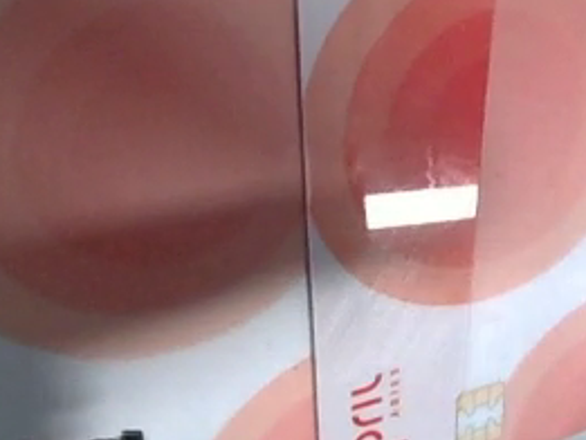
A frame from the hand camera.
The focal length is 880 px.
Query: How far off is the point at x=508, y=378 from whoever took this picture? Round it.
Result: 5 inches
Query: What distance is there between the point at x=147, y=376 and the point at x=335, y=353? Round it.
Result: 1 inch
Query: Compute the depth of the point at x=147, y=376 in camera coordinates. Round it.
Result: 4 inches
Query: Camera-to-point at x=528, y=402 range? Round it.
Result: 5 inches
